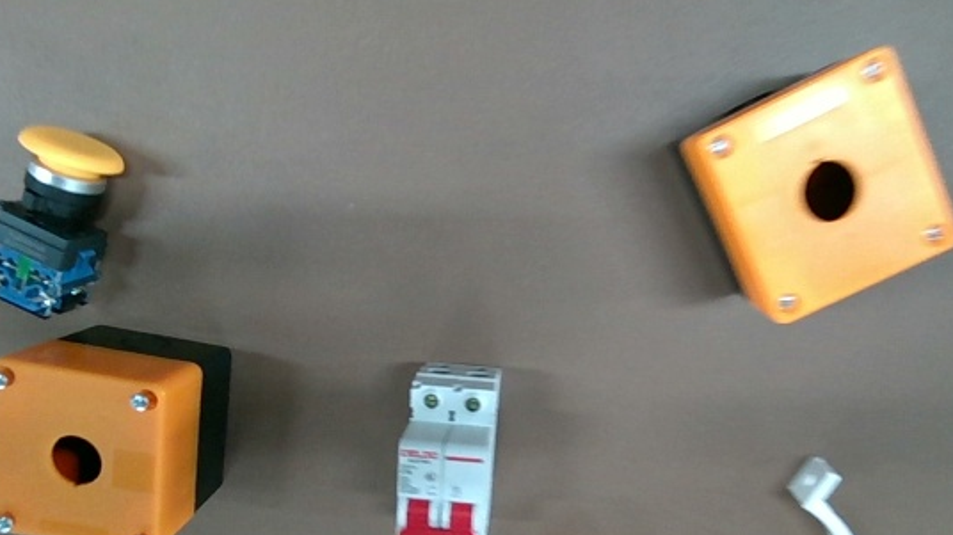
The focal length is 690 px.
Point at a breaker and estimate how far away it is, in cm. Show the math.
Location: (447, 445)
Opposite edges: (398, 453), (494, 461)
Apparent size = √((494 − 398)² + (461 − 453)²) = 96 px
Real size ≈ 3.9 cm
Distance = focal length × real size / apparent size = 690 × 3.9 / 96 = 28.0 cm
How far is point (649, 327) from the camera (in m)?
0.326
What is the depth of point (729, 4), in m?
0.293
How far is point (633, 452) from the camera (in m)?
0.340
